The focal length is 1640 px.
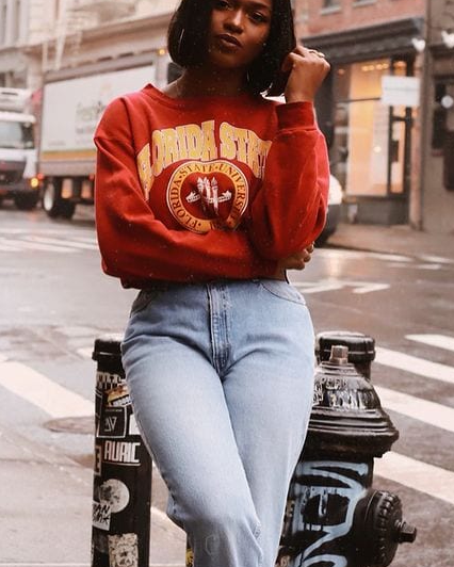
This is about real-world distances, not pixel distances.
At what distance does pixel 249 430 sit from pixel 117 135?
2.39 feet

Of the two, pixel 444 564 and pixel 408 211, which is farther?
pixel 408 211

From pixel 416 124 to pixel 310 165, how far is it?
35.1 metres

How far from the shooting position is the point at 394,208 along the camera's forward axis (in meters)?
39.1

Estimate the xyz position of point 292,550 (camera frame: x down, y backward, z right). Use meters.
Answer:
(0.75, -4.57, 0.18)

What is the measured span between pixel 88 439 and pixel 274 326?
21.1 feet

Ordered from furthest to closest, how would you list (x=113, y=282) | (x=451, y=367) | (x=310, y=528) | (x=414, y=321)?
1. (x=113, y=282)
2. (x=414, y=321)
3. (x=451, y=367)
4. (x=310, y=528)

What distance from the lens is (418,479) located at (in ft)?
28.9

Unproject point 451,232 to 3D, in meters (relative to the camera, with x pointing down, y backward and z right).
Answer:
(-1.14, -37.08, 5.08)

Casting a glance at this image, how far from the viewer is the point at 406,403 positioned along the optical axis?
11395mm

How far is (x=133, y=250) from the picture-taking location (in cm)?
367

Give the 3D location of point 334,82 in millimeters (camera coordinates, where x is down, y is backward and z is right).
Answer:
(-5216, -42669, 2782)

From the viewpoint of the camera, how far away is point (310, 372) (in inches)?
149

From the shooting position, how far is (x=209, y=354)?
145 inches

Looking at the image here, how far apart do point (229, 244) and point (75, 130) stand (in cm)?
4009

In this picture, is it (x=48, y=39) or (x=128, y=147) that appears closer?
(x=128, y=147)

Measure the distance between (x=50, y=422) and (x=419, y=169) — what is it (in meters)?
28.5

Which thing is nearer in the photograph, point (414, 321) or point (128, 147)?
point (128, 147)

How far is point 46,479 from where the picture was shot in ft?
26.3

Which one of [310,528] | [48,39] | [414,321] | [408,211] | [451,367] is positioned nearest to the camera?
[310,528]

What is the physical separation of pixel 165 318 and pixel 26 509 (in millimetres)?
3630

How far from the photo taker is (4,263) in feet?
73.0

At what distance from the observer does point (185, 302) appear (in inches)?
146
